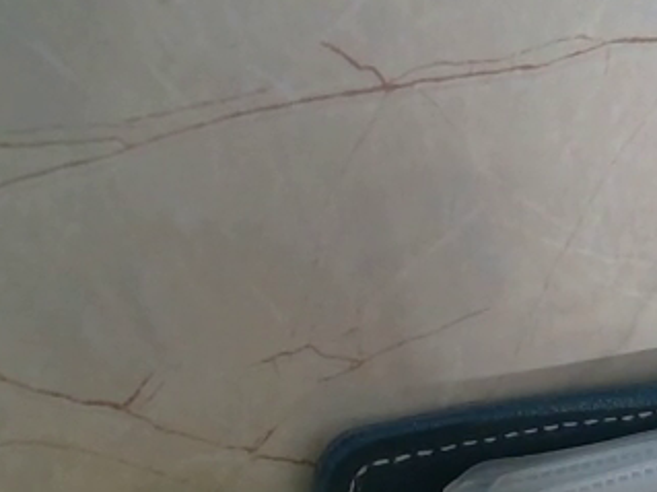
what's the real distance the spot at <279, 254> to the spot at <233, 361>
Use mm. Answer in a sentence.
=> They're about 12 mm apart.
Which is more close to camera, the spot at <548, 58> or the spot at <25, 50>? Answer in a sentence.
=> It looks like the spot at <25, 50> is nearer.
Report the depth value at the spot at <279, 254>. Use mm. Tell me briefly.
=> Somewhere near 80 mm.
